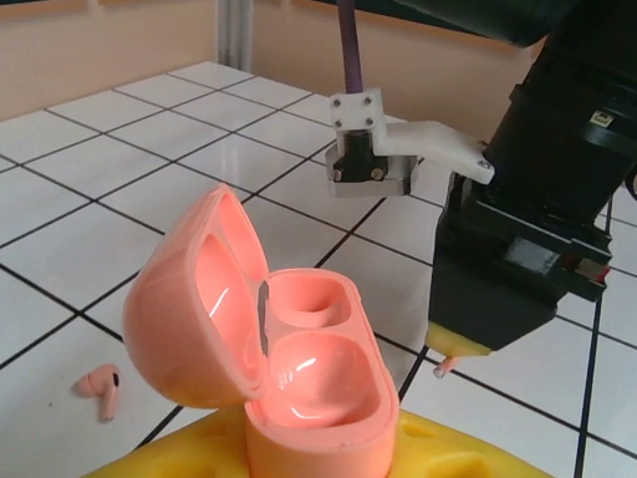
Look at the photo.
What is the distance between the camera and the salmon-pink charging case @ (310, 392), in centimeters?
Looks like 7.4 cm.
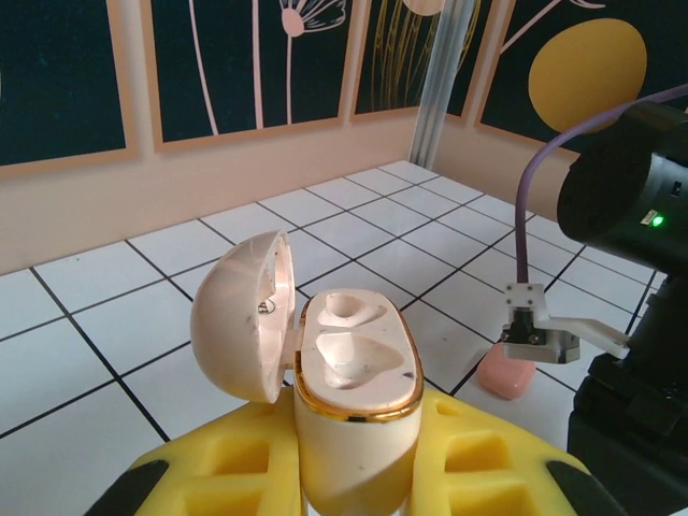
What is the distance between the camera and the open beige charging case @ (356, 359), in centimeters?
Looks like 8.1 cm.
